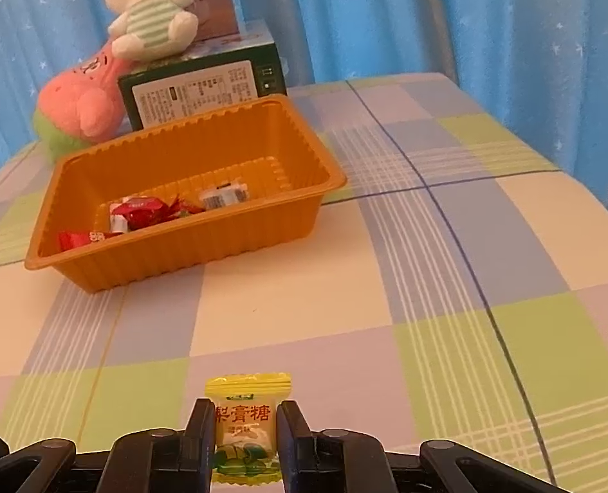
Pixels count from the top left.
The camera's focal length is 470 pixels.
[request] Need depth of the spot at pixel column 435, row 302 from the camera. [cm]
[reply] 34.6
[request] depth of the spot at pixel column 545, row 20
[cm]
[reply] 72.2
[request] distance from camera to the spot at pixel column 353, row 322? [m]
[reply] 0.341
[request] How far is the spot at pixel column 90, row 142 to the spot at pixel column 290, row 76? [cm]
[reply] 37.5
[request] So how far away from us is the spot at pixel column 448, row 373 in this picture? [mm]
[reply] 292
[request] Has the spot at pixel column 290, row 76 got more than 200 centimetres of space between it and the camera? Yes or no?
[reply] No
